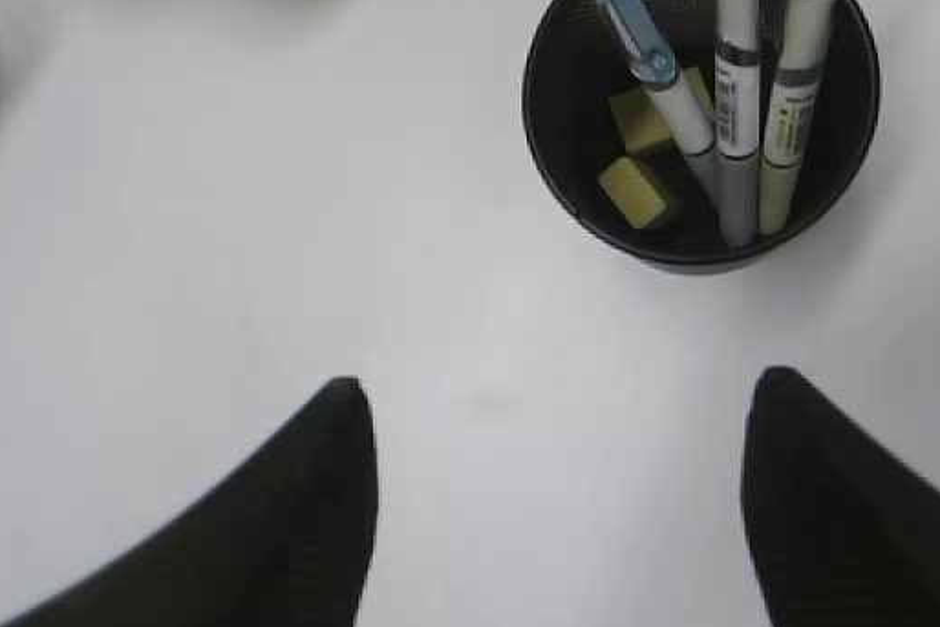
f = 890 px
What translation of the gripper, in its own frame, lands the fingertips on the pen holder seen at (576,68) (centimetres)? Number only. Use signs: + is left and up and forward.
-0.7, +1.8, +14.5
